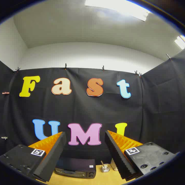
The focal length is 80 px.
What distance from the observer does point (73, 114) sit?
82.8cm

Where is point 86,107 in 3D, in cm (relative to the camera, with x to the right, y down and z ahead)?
(-6.2, 18.1, 87.2)

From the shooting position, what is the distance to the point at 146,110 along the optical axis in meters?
0.93

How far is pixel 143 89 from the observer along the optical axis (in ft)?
3.57

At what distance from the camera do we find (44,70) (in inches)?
37.78

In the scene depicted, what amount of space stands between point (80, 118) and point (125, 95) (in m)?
0.63

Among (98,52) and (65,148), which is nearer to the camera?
(65,148)

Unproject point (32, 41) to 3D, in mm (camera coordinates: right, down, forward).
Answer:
(-1677, -1769, 1509)

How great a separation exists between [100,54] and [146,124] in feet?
6.15

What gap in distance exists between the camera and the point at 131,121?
0.89 metres

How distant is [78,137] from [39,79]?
0.89 m

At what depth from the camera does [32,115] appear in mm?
726

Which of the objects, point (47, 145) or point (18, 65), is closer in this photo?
point (47, 145)

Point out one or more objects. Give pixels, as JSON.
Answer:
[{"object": "small jar", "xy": [105, 168]}, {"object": "counter", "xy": [84, 181]}, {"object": "oven", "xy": [76, 168]}]

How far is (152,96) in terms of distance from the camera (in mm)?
906

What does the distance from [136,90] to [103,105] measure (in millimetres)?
569

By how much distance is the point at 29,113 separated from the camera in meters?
0.72

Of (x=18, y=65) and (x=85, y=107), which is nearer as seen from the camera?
(x=85, y=107)
